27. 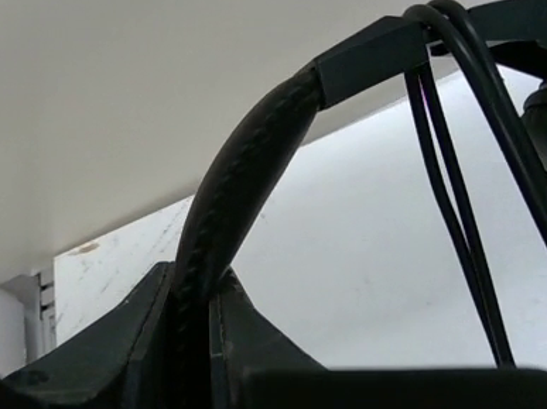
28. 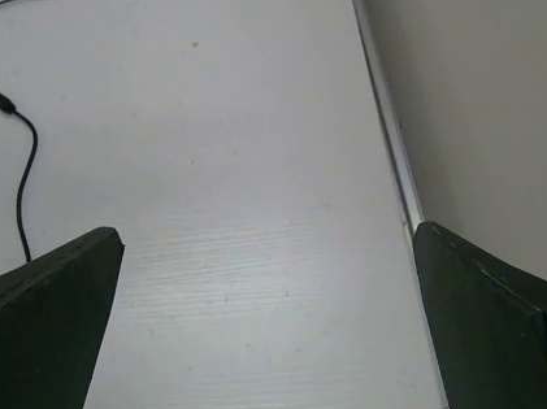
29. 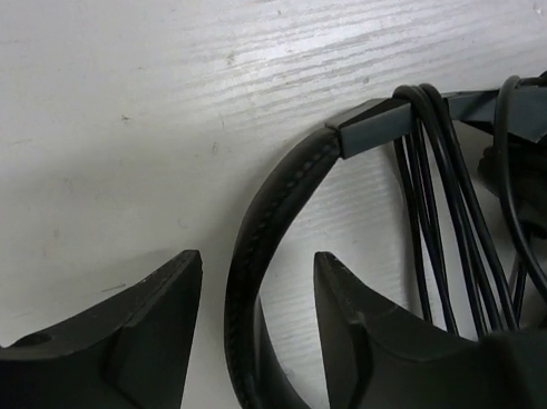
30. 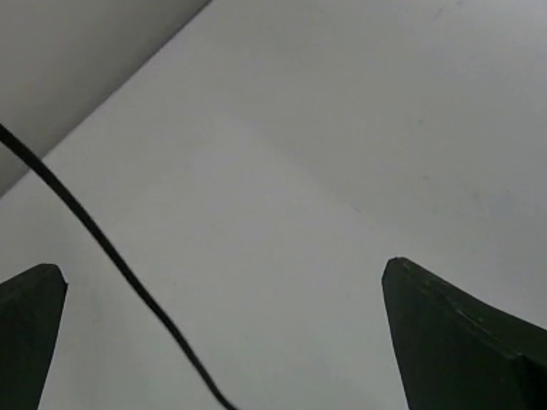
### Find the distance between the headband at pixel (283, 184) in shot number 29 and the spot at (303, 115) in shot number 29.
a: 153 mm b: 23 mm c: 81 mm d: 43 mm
d

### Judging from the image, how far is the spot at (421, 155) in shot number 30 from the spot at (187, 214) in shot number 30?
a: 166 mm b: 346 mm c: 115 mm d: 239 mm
d

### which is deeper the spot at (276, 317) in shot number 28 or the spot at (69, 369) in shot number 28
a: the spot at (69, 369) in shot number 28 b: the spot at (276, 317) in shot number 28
b

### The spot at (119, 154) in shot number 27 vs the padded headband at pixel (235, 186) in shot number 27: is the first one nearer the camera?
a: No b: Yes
a

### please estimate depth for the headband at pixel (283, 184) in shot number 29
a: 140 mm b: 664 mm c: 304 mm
a

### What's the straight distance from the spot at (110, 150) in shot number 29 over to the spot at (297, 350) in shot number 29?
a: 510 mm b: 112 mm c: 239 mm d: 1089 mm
b

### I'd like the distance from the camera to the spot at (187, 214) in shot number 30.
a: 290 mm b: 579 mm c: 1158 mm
b

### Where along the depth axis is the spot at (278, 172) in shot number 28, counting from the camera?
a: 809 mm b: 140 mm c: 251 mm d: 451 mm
d

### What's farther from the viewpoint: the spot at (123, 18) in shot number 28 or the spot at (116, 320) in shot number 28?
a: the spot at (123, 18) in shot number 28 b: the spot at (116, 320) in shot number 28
a

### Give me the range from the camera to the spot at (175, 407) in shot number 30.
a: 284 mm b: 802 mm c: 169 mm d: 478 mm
d

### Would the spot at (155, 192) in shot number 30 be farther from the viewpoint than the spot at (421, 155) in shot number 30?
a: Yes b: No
a

